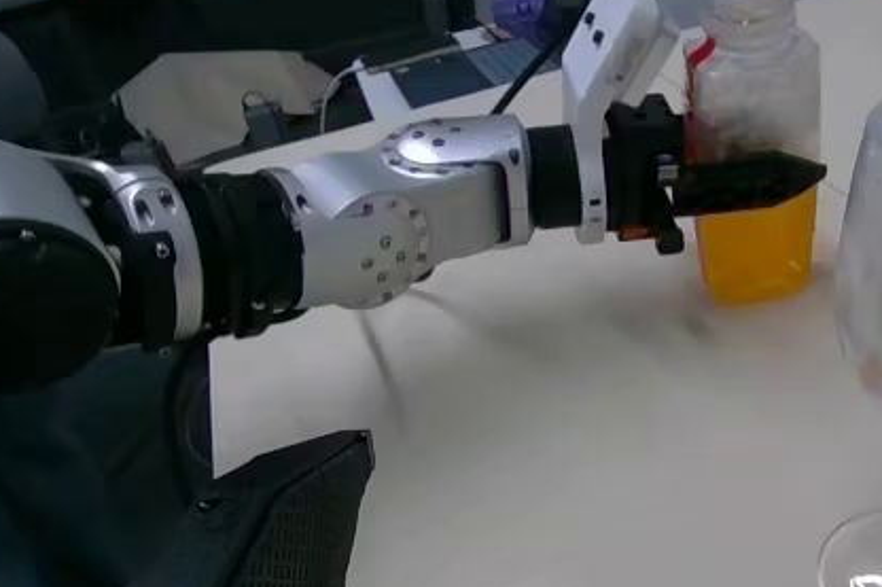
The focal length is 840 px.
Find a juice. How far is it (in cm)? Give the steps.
Position in the image: (760, 244)
Opposite edges: (701, 268), (813, 238)
Apparent size = √((813 − 701)² + (268 − 238)²) = 116 px
Physical size ≈ 5.8 cm
Distance from the camera = focal length × physical size / apparent size = 840 × 5.8 / 116 = 42.0 cm
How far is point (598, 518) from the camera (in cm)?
34.2
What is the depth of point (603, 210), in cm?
38.7
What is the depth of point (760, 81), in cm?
35.6
